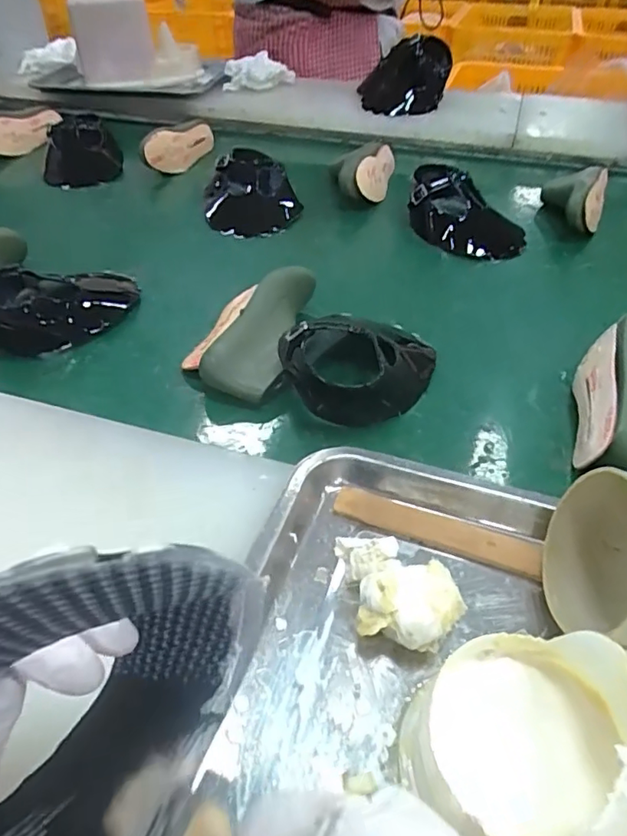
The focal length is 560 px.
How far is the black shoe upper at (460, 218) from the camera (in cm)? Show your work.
Edge pixels: (416, 168), (508, 260)
Real span ≈ 17.4 cm
Span in pixels = √((508 − 416)² + (260 − 168)²) = 130 px
Depth = focal length × real span ÷ span in pixels = 560 × 17.4 ÷ 130 = 75.0 cm
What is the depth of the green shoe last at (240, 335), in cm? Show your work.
Edge pixels: (307, 269), (213, 390)
Real span ≈ 15.9 cm
Span in pixels = √((307 − 213)² + (390 − 269)²) = 153 px
Depth = focal length × real span ÷ span in pixels = 560 × 15.9 ÷ 153 = 58.2 cm
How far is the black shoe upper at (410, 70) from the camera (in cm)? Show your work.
Edge pixels: (358, 87), (445, 86)
Real span ≈ 15.8 cm
Span in pixels = √((445 − 358)² + (87 − 86)²) = 87 px
Depth = focal length × real span ÷ span in pixels = 560 × 15.8 ÷ 87 = 101.7 cm
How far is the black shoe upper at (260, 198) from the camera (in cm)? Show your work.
Edge pixels: (204, 207), (303, 207)
Real span ≈ 14.5 cm
Span in pixels = 303 − 204 = 99 px
Depth = focal length × real span ÷ span in pixels = 560 × 14.5 ÷ 99 = 82.0 cm
